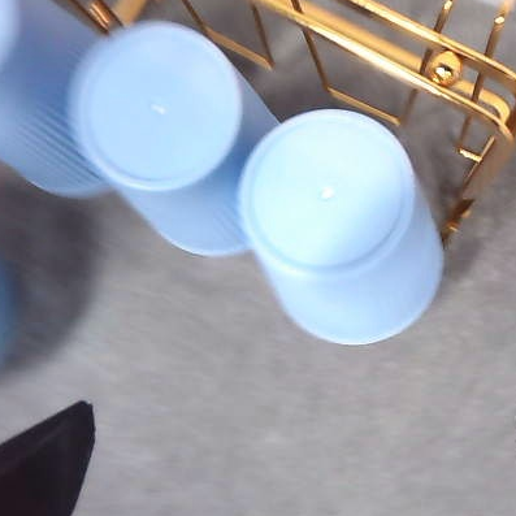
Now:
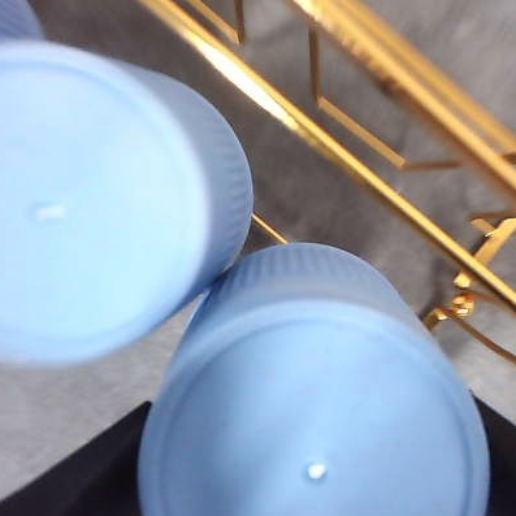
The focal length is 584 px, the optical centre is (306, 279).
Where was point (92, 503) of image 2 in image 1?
on the gripper
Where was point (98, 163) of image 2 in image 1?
[178, 77]
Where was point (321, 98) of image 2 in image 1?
[331, 89]
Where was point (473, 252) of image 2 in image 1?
[469, 174]
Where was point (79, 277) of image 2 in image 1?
[177, 139]
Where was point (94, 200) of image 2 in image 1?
[179, 96]
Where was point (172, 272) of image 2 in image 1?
[223, 126]
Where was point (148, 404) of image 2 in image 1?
on the gripper
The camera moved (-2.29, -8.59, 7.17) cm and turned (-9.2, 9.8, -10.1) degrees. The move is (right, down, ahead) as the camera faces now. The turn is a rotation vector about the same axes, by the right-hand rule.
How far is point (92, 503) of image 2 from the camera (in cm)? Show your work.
Match in image 1: it moves with the camera, so can't triangulate
Estimated depth ≈ 9.0 cm
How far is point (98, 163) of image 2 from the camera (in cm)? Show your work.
Match in image 1: (178, 77)
Lens distortion: small
Corrected for the turn = (178, 77) rotated by (9.2, -9.8, 10.1) degrees = (106, -81)
Shift in y = -81 − 163 = -244 px
Pixels from centre = -81 − 279 = -360 px
Depth = (focal length × move down − pixels from centre × move ahead) ÷ shift = (584 × (-8.59) − (-360) × 7.17) ÷ (-244) = (-5016.56 − (-2581.2)) ÷ (-244) = -2435.36 ÷ (-244) = 10.0 cm
